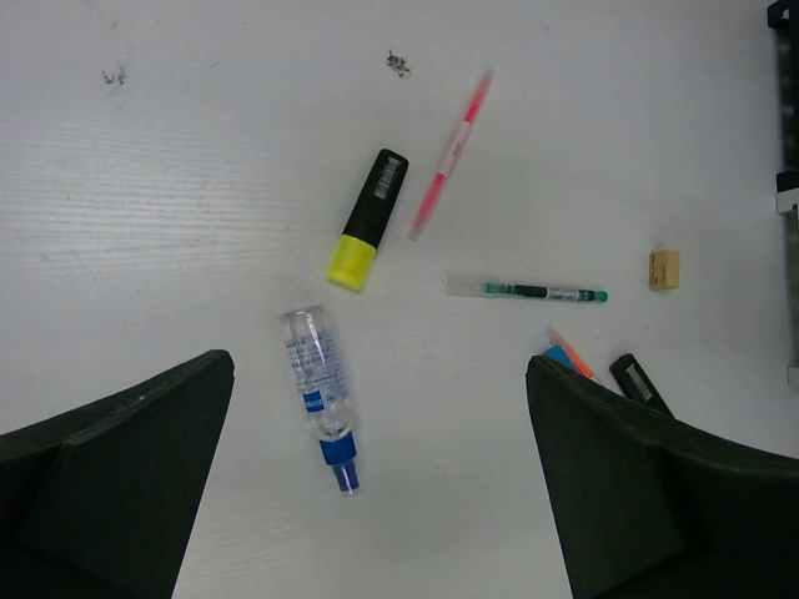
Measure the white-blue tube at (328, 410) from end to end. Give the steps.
Physical size ≈ 12.9 cm
Edge pixels: (301, 307), (350, 493)
Size in pixels = √((350 − 301)² + (493 − 307)²) = 192 px
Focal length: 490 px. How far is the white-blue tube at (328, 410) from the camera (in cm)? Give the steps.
Distance from the camera = focal length × physical size / size in pixels = 490 × 12.9 / 192 = 32.9 cm
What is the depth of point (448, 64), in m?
0.39
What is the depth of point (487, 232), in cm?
38.5
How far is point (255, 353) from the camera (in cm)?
33.4
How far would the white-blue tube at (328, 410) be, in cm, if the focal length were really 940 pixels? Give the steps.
Distance from the camera = focal length × physical size / size in pixels = 940 × 12.9 / 192 = 63.2 cm
